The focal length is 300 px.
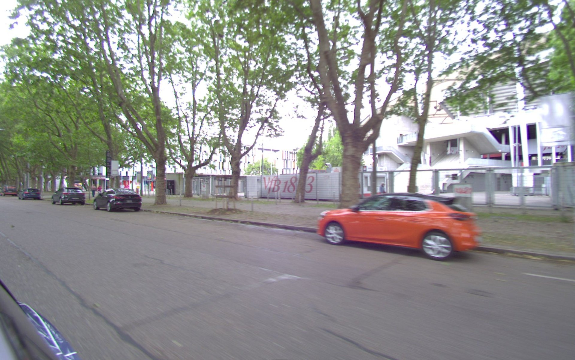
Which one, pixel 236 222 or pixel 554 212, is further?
pixel 554 212

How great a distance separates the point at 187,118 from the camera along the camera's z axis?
3215cm

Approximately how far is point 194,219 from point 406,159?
74838 mm

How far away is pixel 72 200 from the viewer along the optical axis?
2561cm

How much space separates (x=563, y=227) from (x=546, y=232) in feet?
6.85

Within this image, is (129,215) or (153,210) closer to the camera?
(129,215)

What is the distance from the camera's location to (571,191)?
18.6 meters

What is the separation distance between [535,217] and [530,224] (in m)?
2.68

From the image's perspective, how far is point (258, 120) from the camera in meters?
29.7

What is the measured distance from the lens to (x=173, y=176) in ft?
150

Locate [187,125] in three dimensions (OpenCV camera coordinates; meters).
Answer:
(-10.31, -5.61, 32.24)

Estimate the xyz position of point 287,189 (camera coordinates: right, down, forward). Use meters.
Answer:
(0.45, 1.06, 31.06)

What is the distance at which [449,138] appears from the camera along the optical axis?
5649 centimetres

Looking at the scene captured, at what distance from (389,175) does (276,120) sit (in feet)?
43.7

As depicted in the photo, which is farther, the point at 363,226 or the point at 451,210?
the point at 363,226

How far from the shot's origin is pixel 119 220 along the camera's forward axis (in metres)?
13.2

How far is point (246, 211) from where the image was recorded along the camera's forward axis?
17.3m

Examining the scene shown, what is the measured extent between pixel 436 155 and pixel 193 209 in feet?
190

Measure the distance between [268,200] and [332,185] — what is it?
635 cm

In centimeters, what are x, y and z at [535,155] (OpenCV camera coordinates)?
(5550, -498, 6583)

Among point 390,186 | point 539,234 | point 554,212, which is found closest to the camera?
point 539,234

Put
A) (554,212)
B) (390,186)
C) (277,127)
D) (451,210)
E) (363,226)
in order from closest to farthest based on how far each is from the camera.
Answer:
(451,210)
(363,226)
(554,212)
(390,186)
(277,127)

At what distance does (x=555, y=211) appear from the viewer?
54.2 feet
